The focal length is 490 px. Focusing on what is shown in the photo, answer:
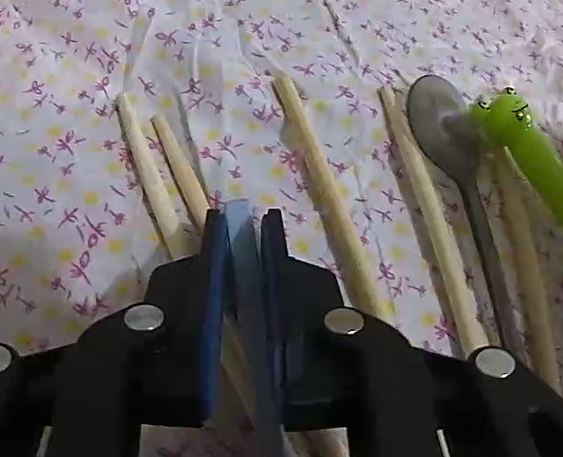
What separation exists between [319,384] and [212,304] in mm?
25

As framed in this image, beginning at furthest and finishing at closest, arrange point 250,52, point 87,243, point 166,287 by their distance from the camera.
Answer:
point 250,52 > point 87,243 > point 166,287

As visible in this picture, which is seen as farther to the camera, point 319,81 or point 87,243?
point 319,81

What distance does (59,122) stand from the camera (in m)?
0.14

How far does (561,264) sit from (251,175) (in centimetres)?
11.6

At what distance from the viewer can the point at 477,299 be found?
14.4 cm

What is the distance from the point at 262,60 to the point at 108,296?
0.10m

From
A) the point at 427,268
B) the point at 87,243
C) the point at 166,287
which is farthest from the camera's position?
the point at 427,268

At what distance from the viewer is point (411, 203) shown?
15.6 cm

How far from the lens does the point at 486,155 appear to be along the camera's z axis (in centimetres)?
17.0

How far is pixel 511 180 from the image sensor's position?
0.17 meters

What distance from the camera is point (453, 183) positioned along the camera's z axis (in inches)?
6.34

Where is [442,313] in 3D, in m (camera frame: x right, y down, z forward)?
(0.048, 0.027, 0.140)

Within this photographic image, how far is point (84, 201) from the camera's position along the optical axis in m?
0.13

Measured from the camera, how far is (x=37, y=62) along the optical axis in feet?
0.48

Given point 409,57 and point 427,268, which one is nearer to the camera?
point 427,268

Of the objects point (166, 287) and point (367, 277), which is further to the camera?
point (367, 277)

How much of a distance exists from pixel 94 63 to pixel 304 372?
12.8cm

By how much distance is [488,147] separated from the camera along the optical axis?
6.61 inches

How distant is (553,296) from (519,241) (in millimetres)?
24

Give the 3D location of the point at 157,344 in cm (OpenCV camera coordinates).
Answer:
(-2.0, 2.0, 7.8)

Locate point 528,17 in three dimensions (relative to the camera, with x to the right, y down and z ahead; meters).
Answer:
(0.141, -0.108, 0.229)

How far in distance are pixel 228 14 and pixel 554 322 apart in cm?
16.8
